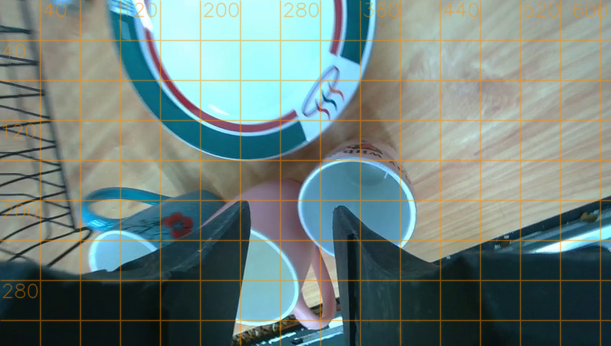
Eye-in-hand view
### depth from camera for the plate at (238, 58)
23.9 centimeters

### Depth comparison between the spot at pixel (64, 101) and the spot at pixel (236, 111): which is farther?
the spot at pixel (64, 101)

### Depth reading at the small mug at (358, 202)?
24.5 centimeters

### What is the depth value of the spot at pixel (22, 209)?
41.0 centimeters

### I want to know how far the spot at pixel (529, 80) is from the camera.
20.7 centimeters

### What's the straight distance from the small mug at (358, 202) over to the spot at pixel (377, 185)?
2.4 centimeters

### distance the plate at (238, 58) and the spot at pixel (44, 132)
26.4 centimeters

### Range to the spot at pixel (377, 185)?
25.6 centimeters

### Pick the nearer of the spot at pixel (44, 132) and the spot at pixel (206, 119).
the spot at pixel (206, 119)

